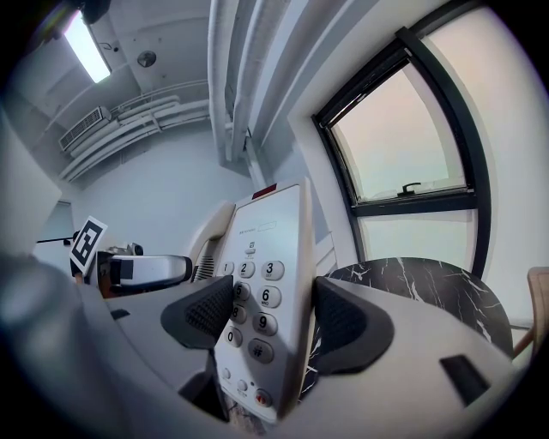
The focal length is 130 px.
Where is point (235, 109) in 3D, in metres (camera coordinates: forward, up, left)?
(0.883, 0.901, 0.339)

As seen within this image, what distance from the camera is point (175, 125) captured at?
1.354m

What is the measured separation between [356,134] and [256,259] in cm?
112.4

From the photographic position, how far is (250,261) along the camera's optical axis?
104 millimetres

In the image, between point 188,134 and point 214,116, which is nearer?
point 214,116

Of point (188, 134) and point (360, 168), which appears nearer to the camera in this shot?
point (360, 168)

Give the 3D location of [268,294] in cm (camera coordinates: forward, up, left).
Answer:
(8.4, -5.6, 0.5)

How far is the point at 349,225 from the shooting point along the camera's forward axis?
1.032 meters

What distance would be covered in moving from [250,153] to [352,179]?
3.738 ft

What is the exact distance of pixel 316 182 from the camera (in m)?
0.930

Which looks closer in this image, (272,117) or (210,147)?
(272,117)

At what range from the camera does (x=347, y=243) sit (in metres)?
1.010

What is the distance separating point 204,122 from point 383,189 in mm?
2529

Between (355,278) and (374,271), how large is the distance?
0.096 meters

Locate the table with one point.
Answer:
[420,279]

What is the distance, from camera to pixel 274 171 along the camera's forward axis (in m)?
1.497

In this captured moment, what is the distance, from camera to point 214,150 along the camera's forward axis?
1.746 meters

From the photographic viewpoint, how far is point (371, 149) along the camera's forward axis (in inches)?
28.82
